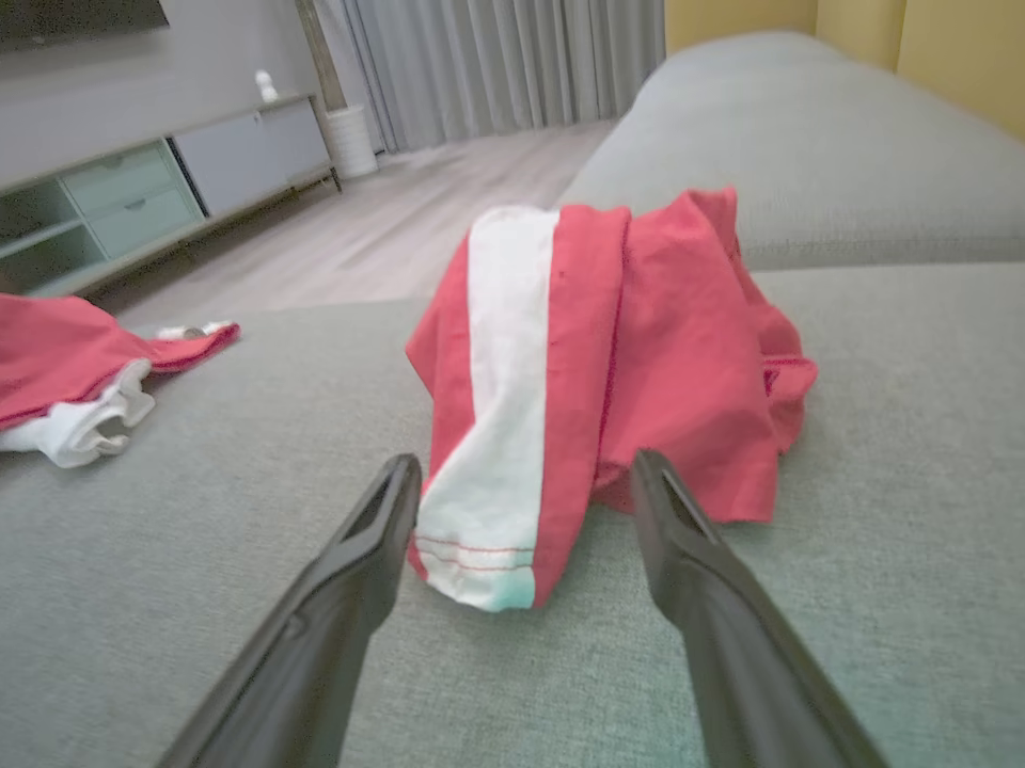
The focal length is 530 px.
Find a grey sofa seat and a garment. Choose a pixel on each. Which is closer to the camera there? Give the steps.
Grey sofa seat: at (880, 179), depth: about 47.8 cm
Garment: at (604, 345), depth: about 17.3 cm
Depths: 17.3 < 47.8
Answer: garment
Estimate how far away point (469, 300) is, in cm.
19.7
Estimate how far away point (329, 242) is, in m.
2.083
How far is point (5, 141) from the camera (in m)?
1.720
